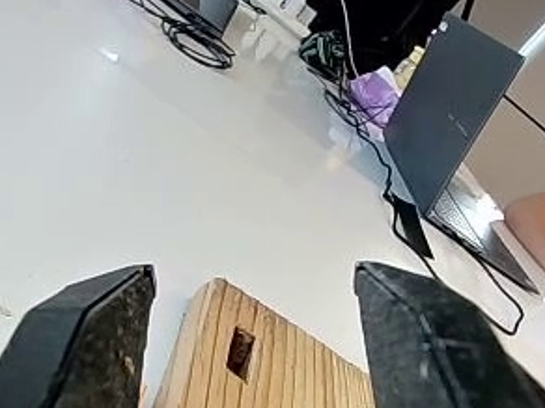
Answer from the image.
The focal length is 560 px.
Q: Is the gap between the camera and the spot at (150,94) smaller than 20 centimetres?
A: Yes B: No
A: B
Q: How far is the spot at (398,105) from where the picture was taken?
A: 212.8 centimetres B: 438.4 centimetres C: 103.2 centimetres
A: C
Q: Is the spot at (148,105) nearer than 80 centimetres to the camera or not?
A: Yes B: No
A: A
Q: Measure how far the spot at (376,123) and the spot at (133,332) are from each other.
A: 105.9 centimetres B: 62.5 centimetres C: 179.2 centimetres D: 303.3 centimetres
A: A
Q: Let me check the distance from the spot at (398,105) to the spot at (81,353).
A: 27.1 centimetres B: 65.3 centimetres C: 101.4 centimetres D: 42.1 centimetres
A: C
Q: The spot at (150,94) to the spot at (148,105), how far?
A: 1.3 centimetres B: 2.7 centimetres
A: B
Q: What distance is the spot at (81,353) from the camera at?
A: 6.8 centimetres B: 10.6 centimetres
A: A
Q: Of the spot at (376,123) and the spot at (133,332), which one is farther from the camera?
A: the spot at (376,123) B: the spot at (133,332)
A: A
